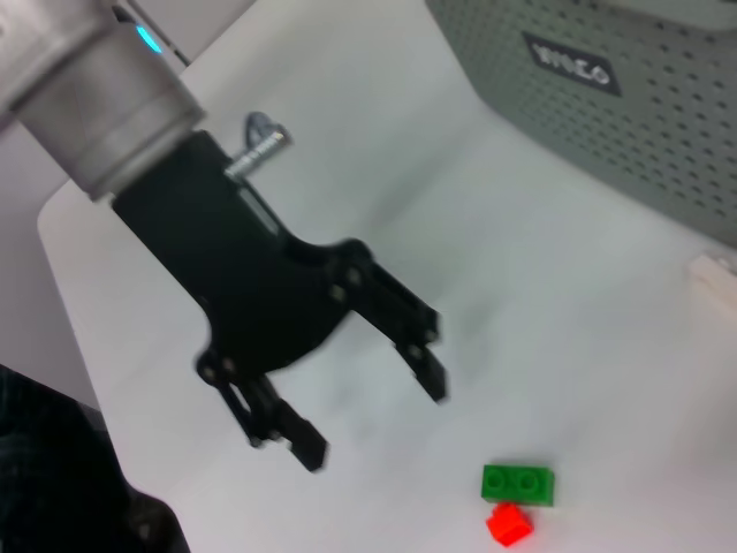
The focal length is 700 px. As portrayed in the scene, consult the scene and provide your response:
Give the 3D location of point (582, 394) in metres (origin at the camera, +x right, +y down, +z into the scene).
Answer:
(0.100, 0.056, 0.342)

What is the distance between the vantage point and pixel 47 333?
2.667 feet

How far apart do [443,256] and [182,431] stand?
0.686ft

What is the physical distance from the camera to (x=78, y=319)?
23.35 inches

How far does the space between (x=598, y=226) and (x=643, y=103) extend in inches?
4.16

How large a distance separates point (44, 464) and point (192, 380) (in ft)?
3.243

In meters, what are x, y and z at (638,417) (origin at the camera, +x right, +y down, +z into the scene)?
(0.121, 0.063, 0.323)

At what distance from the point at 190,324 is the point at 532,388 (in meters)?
0.272

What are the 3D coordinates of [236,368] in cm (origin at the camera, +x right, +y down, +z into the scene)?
(-5.9, 3.7, 29.6)

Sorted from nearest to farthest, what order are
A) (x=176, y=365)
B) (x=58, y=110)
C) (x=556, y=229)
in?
(x=58, y=110) < (x=556, y=229) < (x=176, y=365)

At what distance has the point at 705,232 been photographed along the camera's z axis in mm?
340

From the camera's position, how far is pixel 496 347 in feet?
1.241

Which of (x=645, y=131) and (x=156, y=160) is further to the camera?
(x=645, y=131)

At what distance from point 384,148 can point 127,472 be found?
0.941 feet

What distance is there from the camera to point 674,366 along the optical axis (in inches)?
12.86

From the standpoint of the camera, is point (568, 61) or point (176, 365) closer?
point (568, 61)

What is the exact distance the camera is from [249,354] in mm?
291

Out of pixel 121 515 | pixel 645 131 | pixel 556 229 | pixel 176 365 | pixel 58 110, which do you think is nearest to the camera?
pixel 58 110

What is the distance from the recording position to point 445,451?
0.363m

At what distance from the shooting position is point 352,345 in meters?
0.430

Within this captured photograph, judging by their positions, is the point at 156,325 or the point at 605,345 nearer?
the point at 605,345

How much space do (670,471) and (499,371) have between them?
0.097 m

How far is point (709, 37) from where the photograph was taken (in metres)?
0.233
